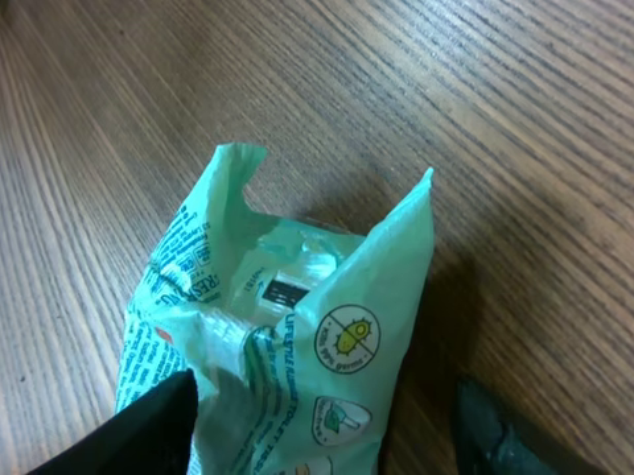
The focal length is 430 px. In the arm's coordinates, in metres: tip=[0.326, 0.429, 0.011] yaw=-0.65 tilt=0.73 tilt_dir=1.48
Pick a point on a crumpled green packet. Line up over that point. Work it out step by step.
Crumpled green packet: at (268, 348)
Where the gripper would land: (322, 393)
Error right in the picture ≈ 0.000 m
Error up in the picture ≈ 0.011 m
Picture right, in the arm's axes = (cos(yaw), sin(yaw)) = (cos(-0.65), sin(-0.65)) = (0.796, -0.605)
Picture up, in the arm's axes = (-sin(yaw), cos(yaw)) = (0.605, 0.796)
Move = error right * picture right + error up * picture up = 0.000 * (0.796, -0.605) + 0.011 * (0.605, 0.796) = (0.007, 0.009) m
New position = tip + move = (0.326, 0.429) + (0.007, 0.009) = (0.333, 0.438) m
Length of the move = sqrt(0.007^2 + 0.009^2) = 0.011 m
Lined up before moving (within 0.02 m)? 0.011 < 0.02, so yes
